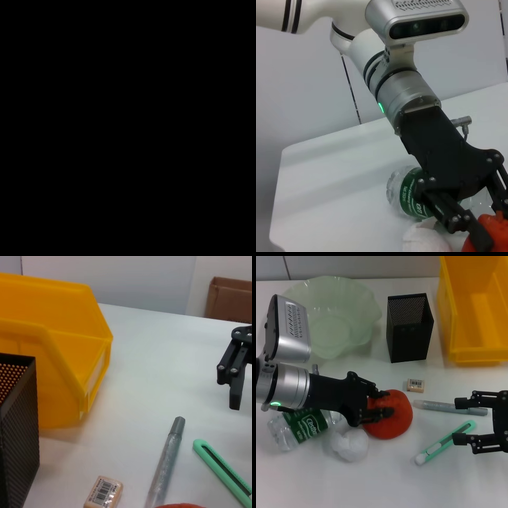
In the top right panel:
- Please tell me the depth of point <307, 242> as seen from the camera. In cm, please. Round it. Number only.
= 45
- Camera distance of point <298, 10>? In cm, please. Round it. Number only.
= 42
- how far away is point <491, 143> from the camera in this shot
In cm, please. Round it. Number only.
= 60
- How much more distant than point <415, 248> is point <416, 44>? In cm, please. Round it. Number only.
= 55
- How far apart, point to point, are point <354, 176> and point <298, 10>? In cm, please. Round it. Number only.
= 29
